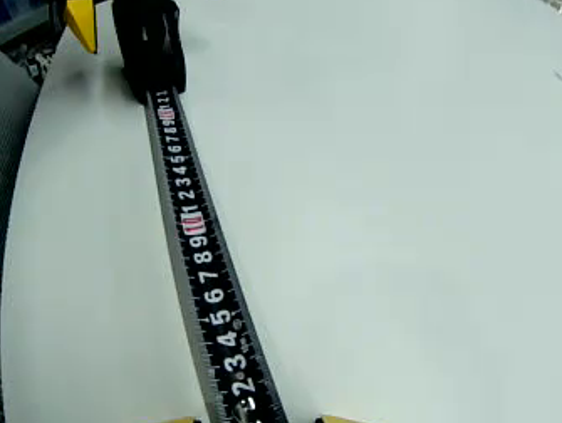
<question>the spot at <135, 309> further from lens than the black tape measure case at pixel <151, 31>
Yes or no?</question>
<answer>no</answer>
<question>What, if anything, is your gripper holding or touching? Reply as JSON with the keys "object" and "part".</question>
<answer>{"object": "tape measure", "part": "the free end of the extended tape"}</answer>
<question>Tell me how far into the scene the spot at <165, 212> sits, measured from the camera.</question>
<answer>17.9 centimeters</answer>
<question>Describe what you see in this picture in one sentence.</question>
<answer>A black tape measure with white numbers is pulled out across a smooth white surface, with its dark case at the far end and a bit of something yellow beside it.</answer>
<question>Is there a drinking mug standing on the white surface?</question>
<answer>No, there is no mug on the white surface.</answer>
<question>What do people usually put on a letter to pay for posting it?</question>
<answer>A postage stamp</answer>
<question>Would you say the spot at <96, 135> lies more than 9.6 centimeters from where the camera is? Yes or no?</question>
<answer>yes</answer>
